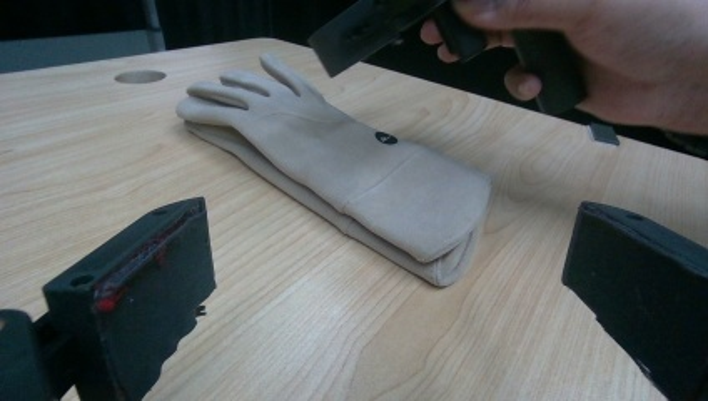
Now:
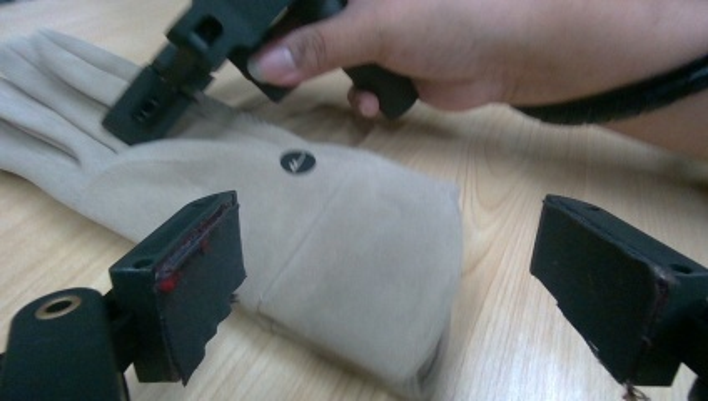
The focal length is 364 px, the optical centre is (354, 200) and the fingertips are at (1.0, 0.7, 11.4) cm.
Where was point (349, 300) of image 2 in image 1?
[404, 219]
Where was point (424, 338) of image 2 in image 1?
[449, 237]
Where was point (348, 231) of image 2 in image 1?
[410, 183]
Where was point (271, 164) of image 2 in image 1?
[369, 134]
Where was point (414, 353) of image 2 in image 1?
[440, 242]
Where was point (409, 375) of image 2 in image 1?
[435, 256]
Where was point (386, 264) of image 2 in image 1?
[432, 203]
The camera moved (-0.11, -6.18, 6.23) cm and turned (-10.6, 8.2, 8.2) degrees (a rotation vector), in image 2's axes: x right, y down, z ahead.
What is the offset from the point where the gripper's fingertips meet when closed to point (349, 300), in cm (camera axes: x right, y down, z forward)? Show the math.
Same point in image 1: (404, 219)
Lens distortion: small
With the camera's turn undone = (404, 219) rotated by (10.6, -8.2, -8.2) degrees = (349, 148)
Shift in y = 148 - 300 = -152 px
Pixels from centre = 148 - 200 = -52 px
Depth = (focal length * move down - pixels from centre * move ahead) / shift = (364 * (-6.18) - (-52) * 6.23) / (-152) = (-2249.52 - (-323.96)) / (-152) = -1925.56 / (-152) = 12.7 cm
Right of the camera = (x - centre x) * depth / focal length = (349 - 354) * 12.7 / 364 = -0.2 cm
Down from the camera = (y - centre y) * depth / focal length = (300 - 200) * 12.7 / 364 = 3.5 cm
Offset = (right, down, depth) - fingertips = (-0.2, 3.5, 12.7) - (1.0, 0.7, 11.4) = (-1.2, 2.8, 1.3) cm
Between the fingers? no
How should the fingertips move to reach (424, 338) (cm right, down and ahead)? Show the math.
Same point in image 1: (449, 237)
Lens distortion: small
With the camera's turn undone = (449, 237) rotated by (10.6, -8.2, -8.2) degrees = (395, 160)
Shift in y = 160 - 338 = -178 px
Pixels from centre = 160 - 200 = -40 px
Depth = (focal length * move down - pixels from centre * move ahead) / shift = (364 * (-6.18) - (-40) * 6.23) / (-178) = (-2249.52 - (-249.2)) / (-178) = -2000.32 / (-178) = 11.2 cm
Right of the camera = (x - centre x) * depth / focal length = (424 - 354) * 11.2 / 364 = 2.2 cm
Down from the camera = (y - centre y) * depth / focal length = (338 - 200) * 11.2 / 364 = 4.2 cm
Offset = (right, down, depth) - fingertips = (2.2, 4.2, 11.2) - (1.0, 0.7, 11.4) = (1.2, 3.5, -0.2) cm
Between the fingers? no
